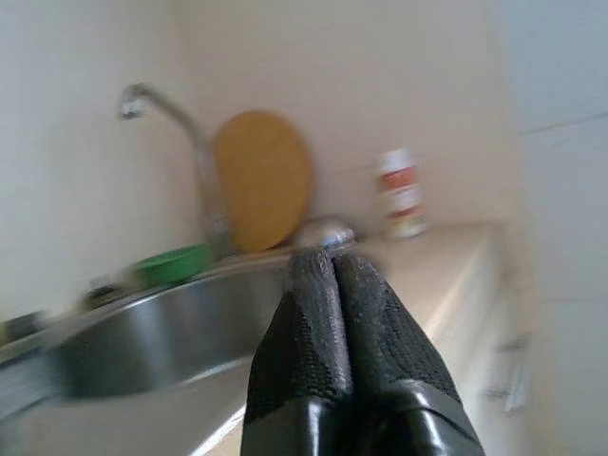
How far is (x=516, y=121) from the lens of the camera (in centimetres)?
53.5

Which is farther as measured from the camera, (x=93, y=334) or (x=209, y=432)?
(x=93, y=334)

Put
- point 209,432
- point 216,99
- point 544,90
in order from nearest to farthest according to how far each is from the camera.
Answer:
point 209,432
point 544,90
point 216,99

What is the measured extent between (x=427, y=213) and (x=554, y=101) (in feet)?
0.753

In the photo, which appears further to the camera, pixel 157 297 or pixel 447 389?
pixel 157 297

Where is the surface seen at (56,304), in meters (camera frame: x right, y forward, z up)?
(-0.380, 0.590, -0.116)

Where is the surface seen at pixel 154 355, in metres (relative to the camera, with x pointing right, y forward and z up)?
(-0.226, 0.577, -0.190)

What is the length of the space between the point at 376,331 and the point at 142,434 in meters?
0.231

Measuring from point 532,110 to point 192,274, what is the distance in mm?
575

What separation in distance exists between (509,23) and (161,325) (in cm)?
65.8

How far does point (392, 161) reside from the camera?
0.585m

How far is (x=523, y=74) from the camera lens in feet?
1.706

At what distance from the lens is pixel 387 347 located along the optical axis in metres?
0.064

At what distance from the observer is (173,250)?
2.597 ft

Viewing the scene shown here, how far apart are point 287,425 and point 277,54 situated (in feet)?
2.676

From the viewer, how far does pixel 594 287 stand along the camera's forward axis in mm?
518

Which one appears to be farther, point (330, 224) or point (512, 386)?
point (330, 224)

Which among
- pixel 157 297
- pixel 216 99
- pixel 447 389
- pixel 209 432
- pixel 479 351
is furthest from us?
pixel 216 99

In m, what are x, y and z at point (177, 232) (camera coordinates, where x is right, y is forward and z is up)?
(-0.268, 0.807, -0.008)

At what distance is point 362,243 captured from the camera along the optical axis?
2.083 ft

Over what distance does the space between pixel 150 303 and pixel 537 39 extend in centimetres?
66.1

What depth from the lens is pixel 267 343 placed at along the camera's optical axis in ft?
0.230

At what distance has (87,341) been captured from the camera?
0.512 metres
